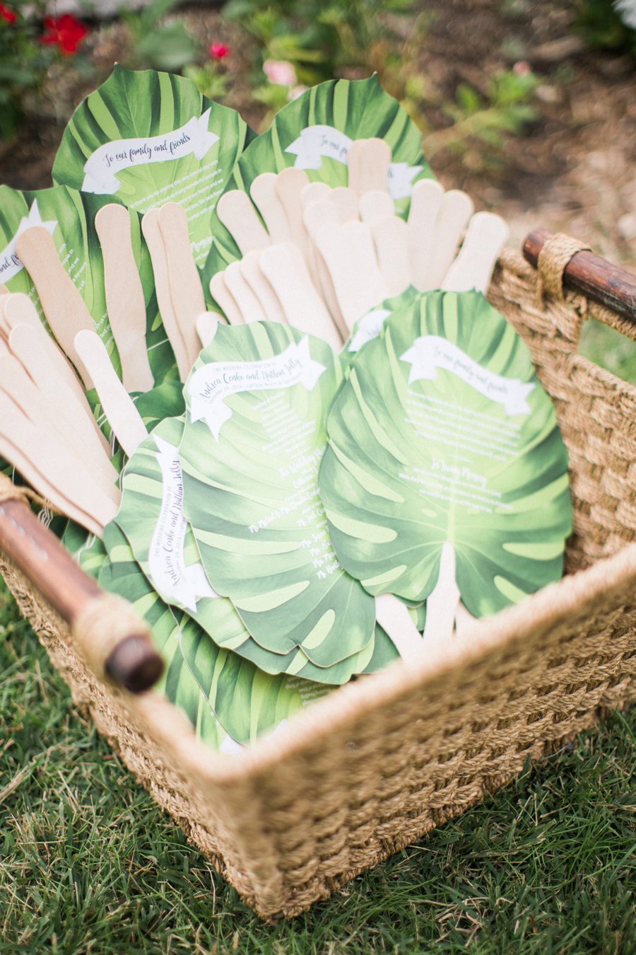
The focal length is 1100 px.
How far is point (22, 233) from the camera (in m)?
0.642
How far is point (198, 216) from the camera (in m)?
0.727
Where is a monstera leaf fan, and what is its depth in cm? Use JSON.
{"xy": [271, 496], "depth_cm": 66.3}
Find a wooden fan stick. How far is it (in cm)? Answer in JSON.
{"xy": [124, 296], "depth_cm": 69.1}
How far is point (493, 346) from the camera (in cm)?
73.7
